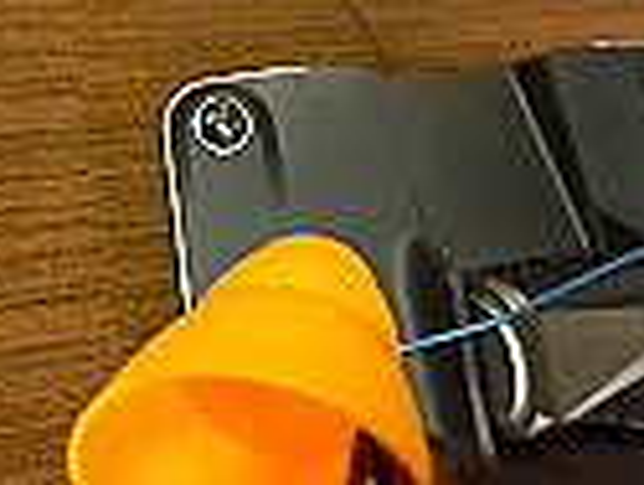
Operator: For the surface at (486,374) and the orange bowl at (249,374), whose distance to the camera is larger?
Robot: the surface at (486,374)
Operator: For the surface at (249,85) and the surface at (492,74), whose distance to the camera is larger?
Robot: the surface at (492,74)
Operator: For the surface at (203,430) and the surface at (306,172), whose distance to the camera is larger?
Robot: the surface at (306,172)
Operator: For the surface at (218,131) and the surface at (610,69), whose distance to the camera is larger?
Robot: the surface at (610,69)
